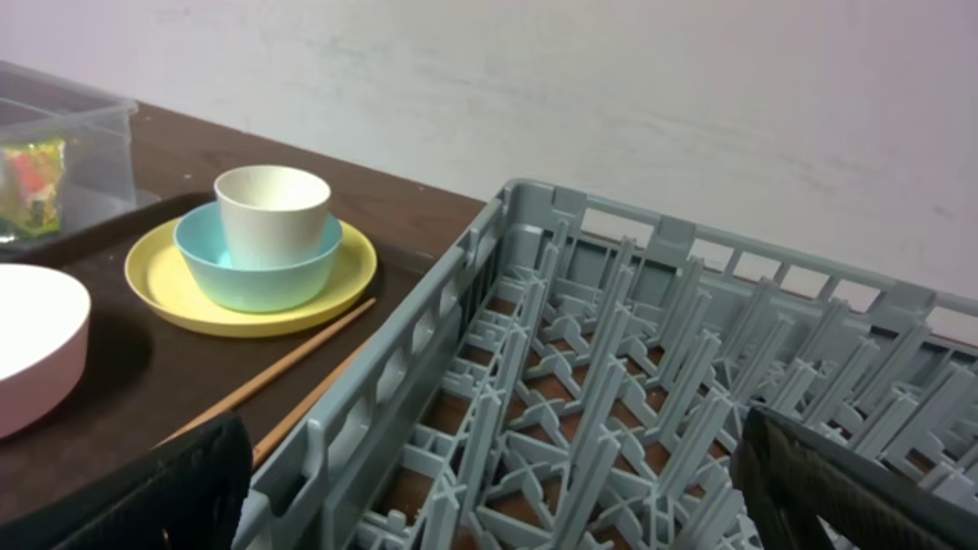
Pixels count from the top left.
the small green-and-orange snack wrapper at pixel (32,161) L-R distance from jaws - 13.1 inches left
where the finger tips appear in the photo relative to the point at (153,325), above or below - below
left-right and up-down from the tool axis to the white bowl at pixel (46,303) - 10.4 inches left and 2.7 inches down
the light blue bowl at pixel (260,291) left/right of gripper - left
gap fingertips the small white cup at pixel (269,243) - 11.4 inches
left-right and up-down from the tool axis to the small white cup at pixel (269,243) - 5.9 inches left and 2.0 inches down
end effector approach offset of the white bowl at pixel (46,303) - 7.4 inches
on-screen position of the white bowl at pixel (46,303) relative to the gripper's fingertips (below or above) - above
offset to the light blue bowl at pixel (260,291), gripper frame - 6.3 inches left, 3.3 inches down and 9.4 inches forward
